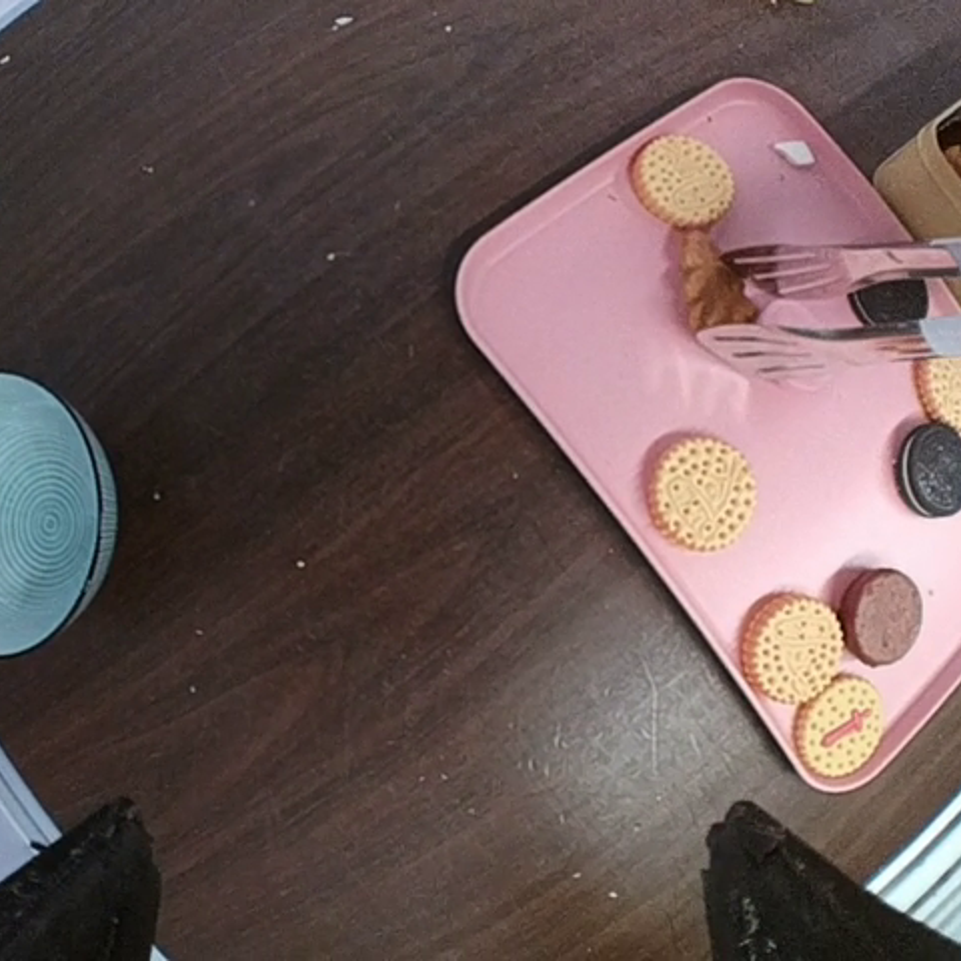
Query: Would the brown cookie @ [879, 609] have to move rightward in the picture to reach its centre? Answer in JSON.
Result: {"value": "no"}
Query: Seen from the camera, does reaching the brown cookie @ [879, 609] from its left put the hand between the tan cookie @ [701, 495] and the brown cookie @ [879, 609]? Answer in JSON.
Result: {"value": "yes"}
